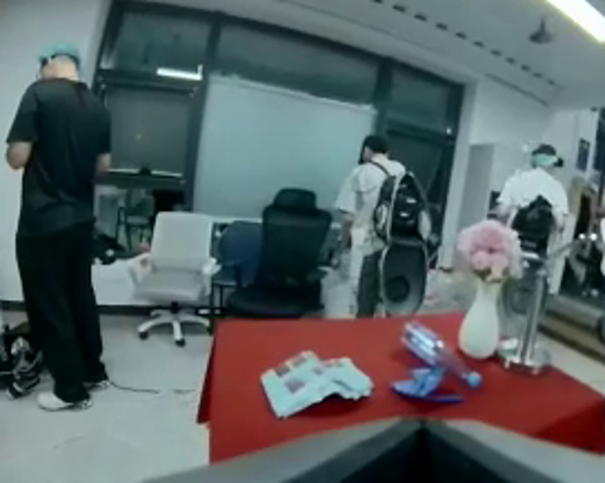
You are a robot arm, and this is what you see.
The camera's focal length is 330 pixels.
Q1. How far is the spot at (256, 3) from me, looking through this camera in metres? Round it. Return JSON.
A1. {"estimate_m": 2.7}

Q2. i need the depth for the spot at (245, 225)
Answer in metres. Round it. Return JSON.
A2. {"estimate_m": 2.9}

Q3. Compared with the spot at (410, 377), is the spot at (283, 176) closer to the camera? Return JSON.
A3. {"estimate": false}

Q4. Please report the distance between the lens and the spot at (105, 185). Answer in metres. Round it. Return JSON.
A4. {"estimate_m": 3.0}

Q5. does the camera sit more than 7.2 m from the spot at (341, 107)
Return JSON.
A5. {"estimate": false}

